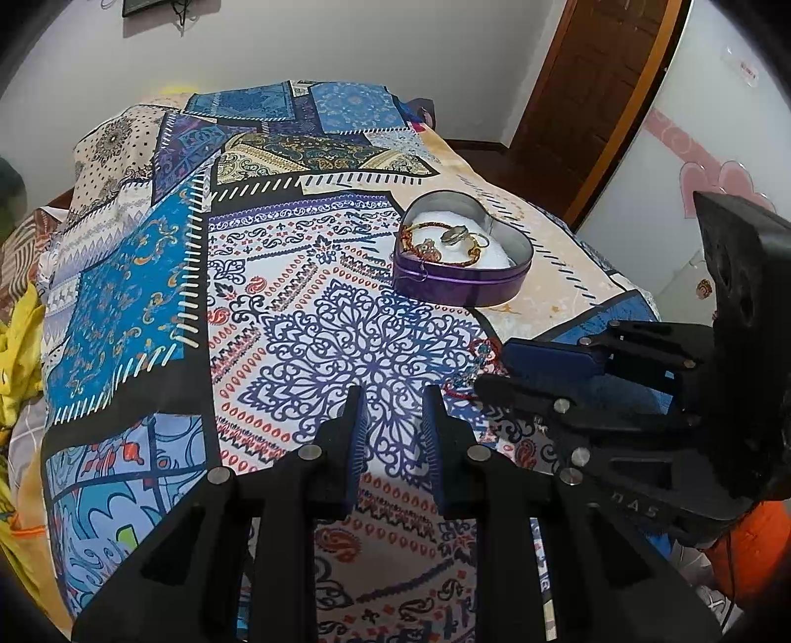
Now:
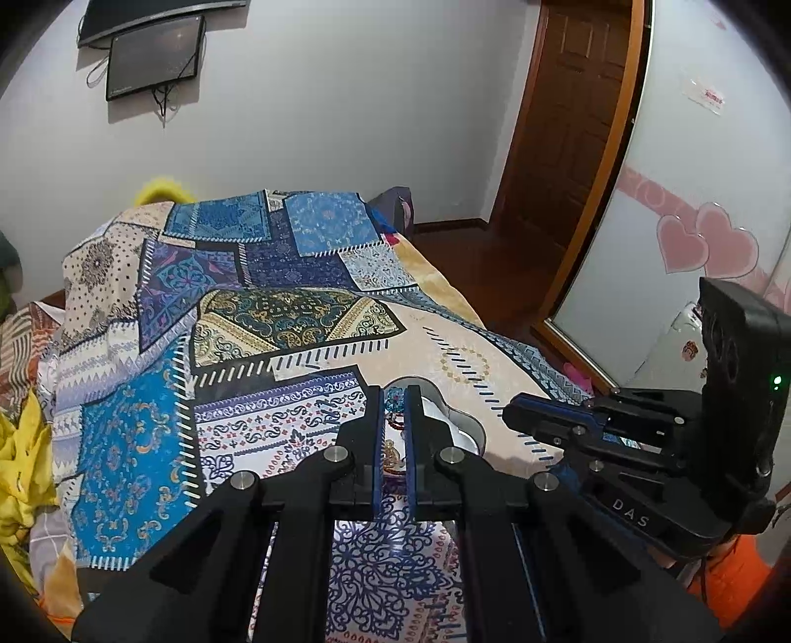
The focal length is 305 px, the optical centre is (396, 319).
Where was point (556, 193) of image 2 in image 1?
[581, 129]
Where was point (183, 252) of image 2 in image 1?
[206, 122]
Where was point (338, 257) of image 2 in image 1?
[364, 136]
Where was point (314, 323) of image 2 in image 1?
[347, 156]
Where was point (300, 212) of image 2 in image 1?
[326, 97]
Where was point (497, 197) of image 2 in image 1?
[519, 126]
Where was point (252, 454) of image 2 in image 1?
[268, 259]
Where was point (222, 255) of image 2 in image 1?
[244, 129]
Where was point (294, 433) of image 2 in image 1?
[320, 238]
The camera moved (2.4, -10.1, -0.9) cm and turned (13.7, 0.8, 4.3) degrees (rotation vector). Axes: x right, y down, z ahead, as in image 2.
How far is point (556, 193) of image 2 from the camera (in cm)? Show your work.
Same point in image 1: (581, 129)
Lens distortion: too large to triangulate
Depth by eye ≈ 156.8 cm
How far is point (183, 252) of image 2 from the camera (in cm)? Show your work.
Same point in image 1: (206, 122)
Lens distortion: too large to triangulate
Depth by eye ≈ 43.6 cm
